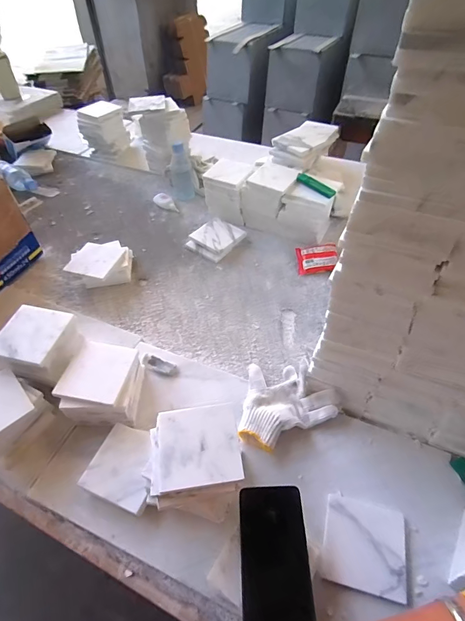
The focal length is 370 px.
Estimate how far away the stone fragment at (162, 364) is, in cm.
68.1
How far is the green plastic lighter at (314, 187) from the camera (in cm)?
85.0
